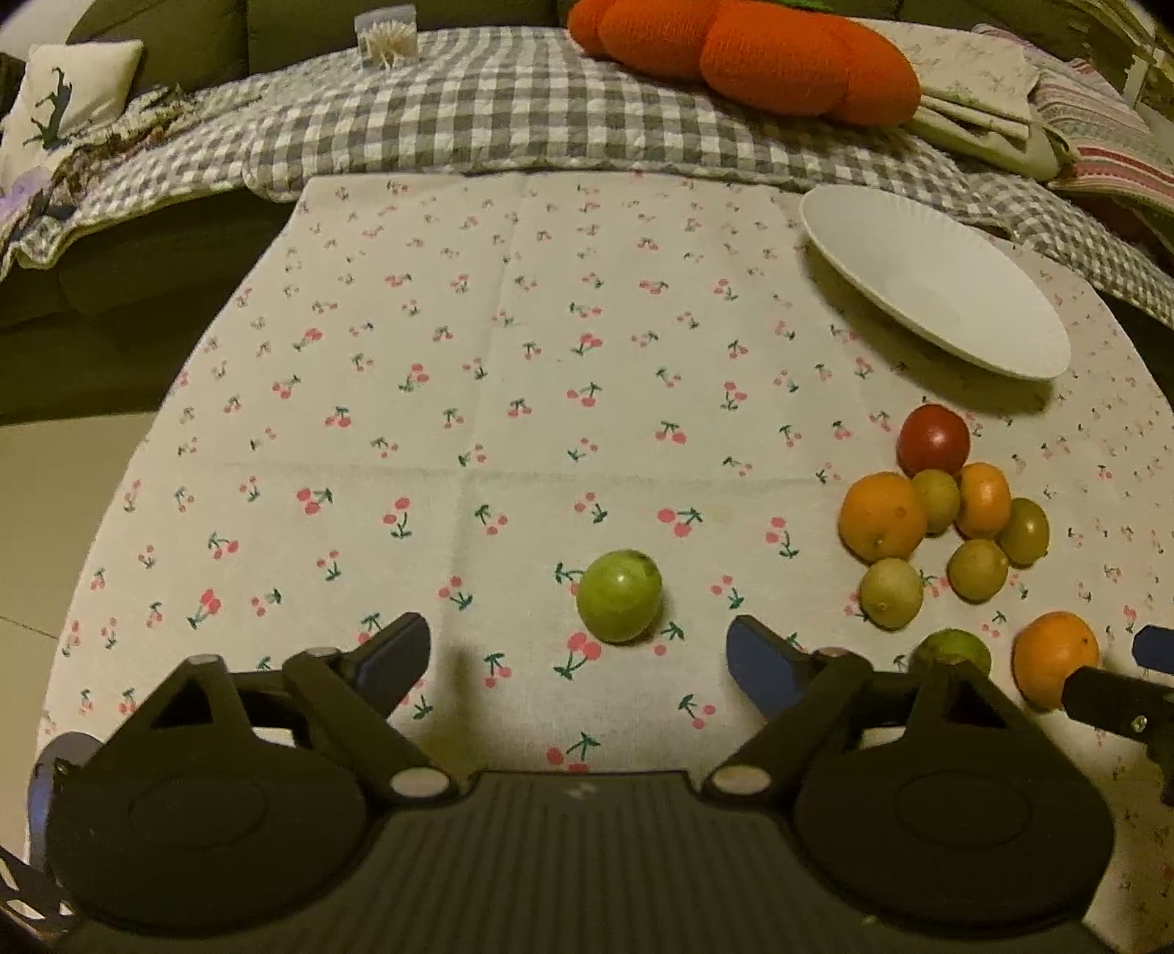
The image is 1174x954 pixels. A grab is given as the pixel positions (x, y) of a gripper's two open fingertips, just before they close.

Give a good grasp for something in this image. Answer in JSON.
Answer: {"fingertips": [[932, 553], [1007, 593]]}

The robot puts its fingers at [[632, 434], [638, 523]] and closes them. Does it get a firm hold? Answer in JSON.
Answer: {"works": false, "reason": "misses"}

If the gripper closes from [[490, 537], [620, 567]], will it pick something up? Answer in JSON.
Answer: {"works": false, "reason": "finger_hits_object"}

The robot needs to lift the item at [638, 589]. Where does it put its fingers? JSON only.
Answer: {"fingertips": [[547, 592], [685, 622]]}

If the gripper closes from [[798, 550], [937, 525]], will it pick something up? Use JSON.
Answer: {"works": true}

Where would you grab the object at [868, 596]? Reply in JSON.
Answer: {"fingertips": [[827, 566], [930, 556]]}

